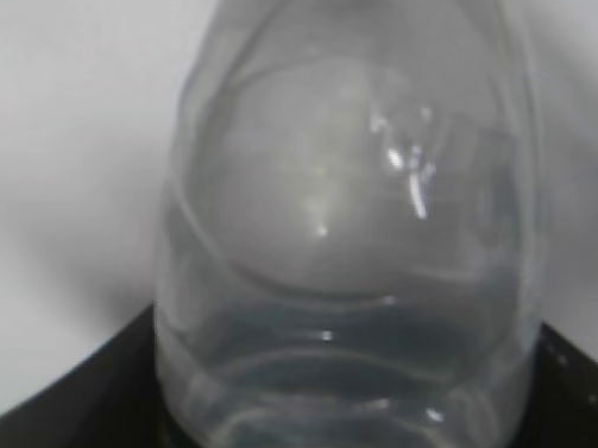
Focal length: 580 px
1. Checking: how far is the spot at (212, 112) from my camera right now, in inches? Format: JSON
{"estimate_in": 4.6}
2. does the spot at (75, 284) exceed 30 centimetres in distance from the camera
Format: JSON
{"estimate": false}
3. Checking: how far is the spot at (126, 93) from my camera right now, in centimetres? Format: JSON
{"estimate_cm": 11.7}
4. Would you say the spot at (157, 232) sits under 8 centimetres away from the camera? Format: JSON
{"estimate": false}
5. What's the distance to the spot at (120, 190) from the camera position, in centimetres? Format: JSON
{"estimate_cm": 12.4}
